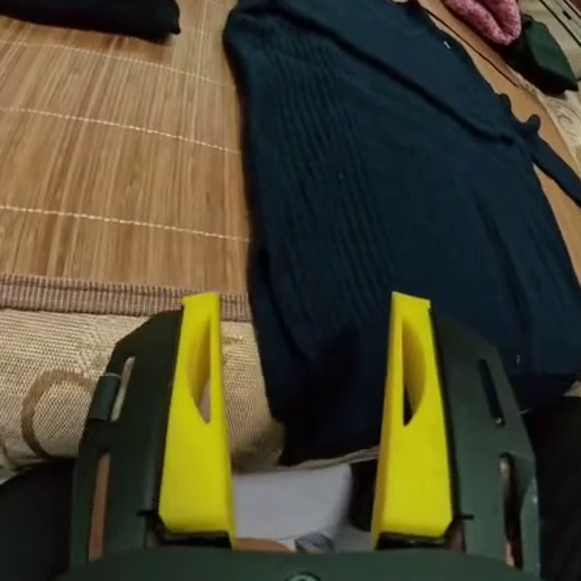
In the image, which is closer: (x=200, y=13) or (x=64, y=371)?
(x=64, y=371)

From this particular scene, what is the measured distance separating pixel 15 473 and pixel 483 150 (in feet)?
2.111

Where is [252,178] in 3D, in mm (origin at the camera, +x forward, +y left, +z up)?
(250, 26, 78)

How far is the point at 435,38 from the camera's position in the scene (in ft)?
2.074

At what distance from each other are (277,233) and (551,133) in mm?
1156

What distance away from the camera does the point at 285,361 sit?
0.701ft

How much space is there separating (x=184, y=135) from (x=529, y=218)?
0.486 meters

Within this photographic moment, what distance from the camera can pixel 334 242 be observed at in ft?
0.852

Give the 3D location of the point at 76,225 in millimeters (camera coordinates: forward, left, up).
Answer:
(184, 118, 37)

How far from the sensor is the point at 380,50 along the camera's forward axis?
0.462 metres

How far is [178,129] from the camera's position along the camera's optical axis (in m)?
0.245

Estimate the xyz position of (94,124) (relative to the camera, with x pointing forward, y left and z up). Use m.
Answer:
(0.212, 0.130, 0.110)

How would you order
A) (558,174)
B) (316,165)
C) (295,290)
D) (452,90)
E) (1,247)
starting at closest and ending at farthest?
(1,247) → (295,290) → (316,165) → (452,90) → (558,174)

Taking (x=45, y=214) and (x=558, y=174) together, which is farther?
(x=558, y=174)

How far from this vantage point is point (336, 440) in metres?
0.220

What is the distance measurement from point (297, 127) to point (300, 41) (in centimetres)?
15.3

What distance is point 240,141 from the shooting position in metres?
0.270

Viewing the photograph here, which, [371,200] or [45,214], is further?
[371,200]

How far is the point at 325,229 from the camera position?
0.854ft

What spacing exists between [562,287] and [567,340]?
0.295 ft

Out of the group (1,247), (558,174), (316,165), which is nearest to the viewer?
(1,247)

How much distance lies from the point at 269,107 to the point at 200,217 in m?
0.119

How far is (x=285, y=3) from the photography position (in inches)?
14.29
